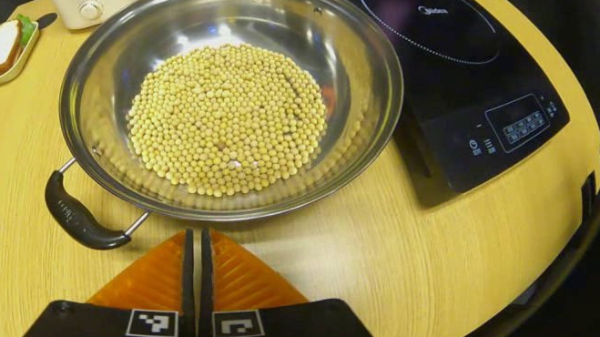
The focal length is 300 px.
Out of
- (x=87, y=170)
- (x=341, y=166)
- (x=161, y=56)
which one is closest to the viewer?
(x=87, y=170)

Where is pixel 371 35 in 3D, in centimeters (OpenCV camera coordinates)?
(6.5, -11.3, 20.8)

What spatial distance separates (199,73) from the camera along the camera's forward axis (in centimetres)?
24.7

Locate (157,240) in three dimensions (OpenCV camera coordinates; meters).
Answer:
(-0.100, 0.066, 0.195)

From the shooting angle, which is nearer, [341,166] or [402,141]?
[341,166]

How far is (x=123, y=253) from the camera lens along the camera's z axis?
185 millimetres

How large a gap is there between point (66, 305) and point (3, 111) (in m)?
0.35

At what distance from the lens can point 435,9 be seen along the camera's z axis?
0.27 meters

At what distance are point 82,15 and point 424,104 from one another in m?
0.43

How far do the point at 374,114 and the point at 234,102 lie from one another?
0.12 metres

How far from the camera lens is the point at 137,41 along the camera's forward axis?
219 mm

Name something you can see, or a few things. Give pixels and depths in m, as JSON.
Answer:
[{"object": "wide steel pot", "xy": [353, 52], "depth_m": 0.227}, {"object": "induction cooktop", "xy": [444, 43], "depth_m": 0.248}]

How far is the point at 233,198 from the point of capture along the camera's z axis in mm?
207

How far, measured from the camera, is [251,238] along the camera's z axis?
0.21 metres

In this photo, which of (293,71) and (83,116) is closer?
(83,116)

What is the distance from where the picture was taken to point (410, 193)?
234 millimetres

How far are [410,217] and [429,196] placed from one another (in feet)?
0.09

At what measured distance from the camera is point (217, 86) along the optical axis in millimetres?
245
